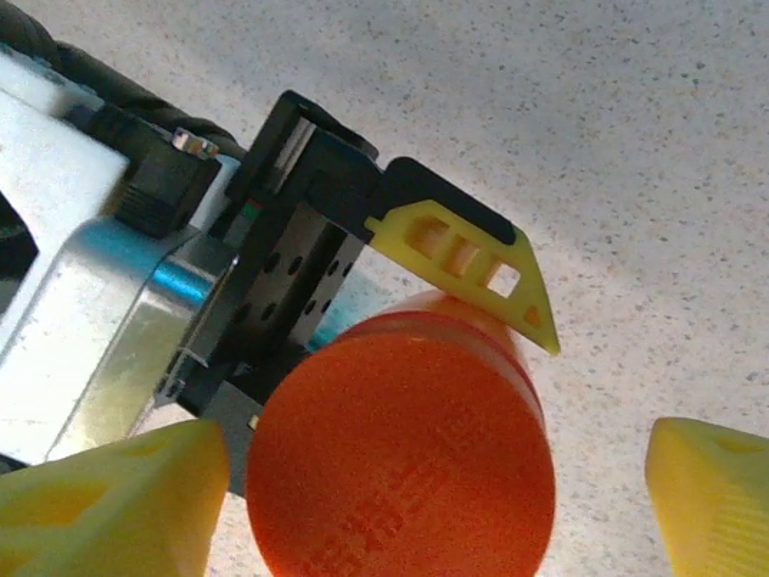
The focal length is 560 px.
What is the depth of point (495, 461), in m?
0.086
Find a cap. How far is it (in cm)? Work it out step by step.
Location: (400, 454)
Edges: (250, 449), (548, 449)
Size in the image = 548 - 250 = 298 px
Physical size ~ 4.8 cm
Distance = focal length * physical size / size in the image = 560 * 4.8 / 298 = 9.0 cm
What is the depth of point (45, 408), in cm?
8.7
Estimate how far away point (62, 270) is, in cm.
8.5
